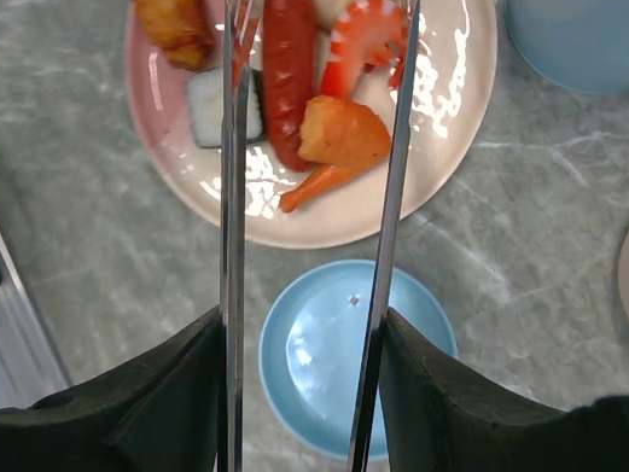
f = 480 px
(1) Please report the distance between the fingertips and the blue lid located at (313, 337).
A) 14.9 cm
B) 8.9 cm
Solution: A
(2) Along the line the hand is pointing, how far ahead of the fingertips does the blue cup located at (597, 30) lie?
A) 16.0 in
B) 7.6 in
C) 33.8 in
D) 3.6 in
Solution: D
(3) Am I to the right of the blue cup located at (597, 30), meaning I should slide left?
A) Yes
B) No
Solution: B
